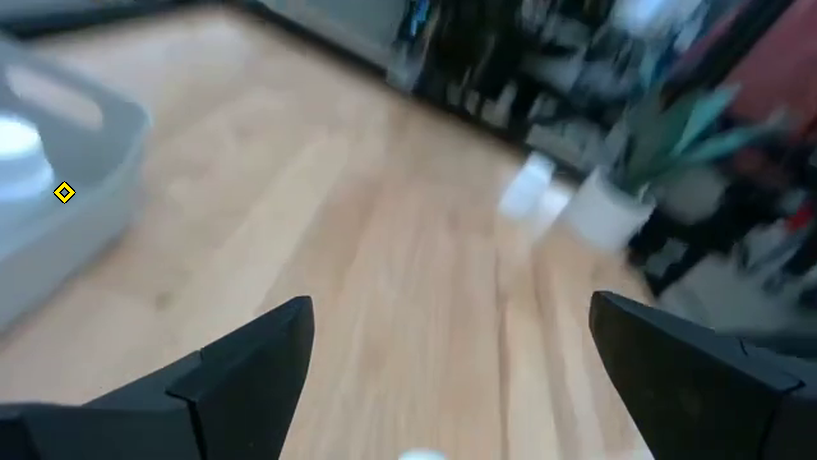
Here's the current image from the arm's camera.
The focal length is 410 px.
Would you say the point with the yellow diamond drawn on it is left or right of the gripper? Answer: left
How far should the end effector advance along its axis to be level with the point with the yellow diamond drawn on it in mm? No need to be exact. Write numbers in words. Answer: one hundred seventy-two millimetres
